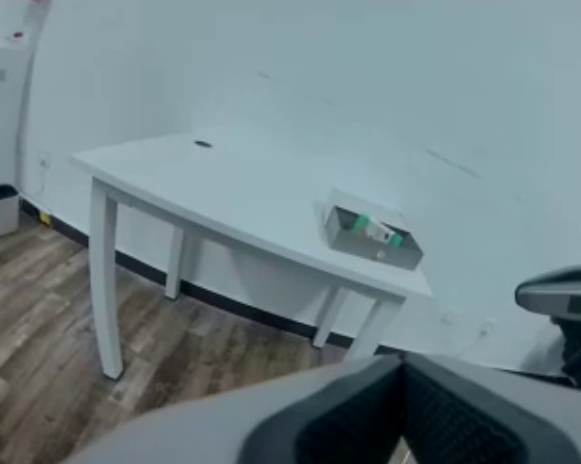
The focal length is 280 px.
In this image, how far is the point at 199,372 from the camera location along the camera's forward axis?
1.081 m

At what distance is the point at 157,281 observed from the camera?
55.48 inches

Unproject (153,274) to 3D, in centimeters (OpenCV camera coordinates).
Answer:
(-65.4, 19.9, 139.8)

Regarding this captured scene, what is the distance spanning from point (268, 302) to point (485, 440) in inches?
52.89

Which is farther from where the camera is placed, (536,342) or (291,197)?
(536,342)

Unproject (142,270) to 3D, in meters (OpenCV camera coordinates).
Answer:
(-0.714, 0.183, 1.402)

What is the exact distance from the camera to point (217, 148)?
1.053 meters

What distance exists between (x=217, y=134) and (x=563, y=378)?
2608 mm

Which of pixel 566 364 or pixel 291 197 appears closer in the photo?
pixel 291 197

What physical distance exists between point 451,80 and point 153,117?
118.2cm

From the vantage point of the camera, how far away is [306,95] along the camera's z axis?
3.304 feet

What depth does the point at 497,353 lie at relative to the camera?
51.46 inches

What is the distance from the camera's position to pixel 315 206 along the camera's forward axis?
0.858 meters

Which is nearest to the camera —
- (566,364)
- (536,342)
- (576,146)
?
(576,146)

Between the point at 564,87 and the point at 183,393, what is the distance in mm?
1955

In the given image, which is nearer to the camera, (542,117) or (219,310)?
(542,117)

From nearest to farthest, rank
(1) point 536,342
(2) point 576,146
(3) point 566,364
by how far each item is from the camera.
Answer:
(2) point 576,146, (3) point 566,364, (1) point 536,342

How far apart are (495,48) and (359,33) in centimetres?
54.8

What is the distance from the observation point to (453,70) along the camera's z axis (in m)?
0.856

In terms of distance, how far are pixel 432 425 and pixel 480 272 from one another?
1.350 metres

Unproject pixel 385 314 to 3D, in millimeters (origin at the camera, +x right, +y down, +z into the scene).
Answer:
(221, 204, 653)

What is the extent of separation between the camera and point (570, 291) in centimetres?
17.0

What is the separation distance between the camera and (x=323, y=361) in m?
1.294
